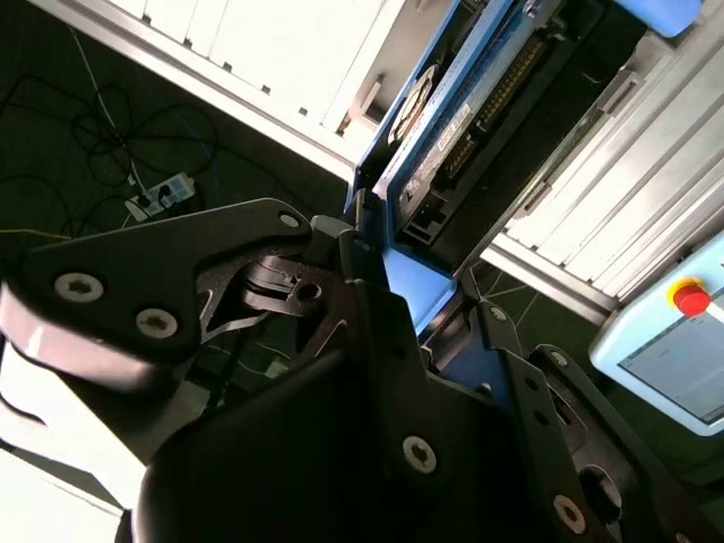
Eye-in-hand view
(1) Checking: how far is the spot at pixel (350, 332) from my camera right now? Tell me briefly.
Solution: The estimated depth of the spot at pixel (350, 332) from the camera is 9.0 cm.
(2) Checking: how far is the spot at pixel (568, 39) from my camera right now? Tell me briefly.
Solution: The estimated depth of the spot at pixel (568, 39) from the camera is 10.7 cm.
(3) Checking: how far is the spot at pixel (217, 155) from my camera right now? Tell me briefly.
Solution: The estimated depth of the spot at pixel (217, 155) from the camera is 133.3 cm.
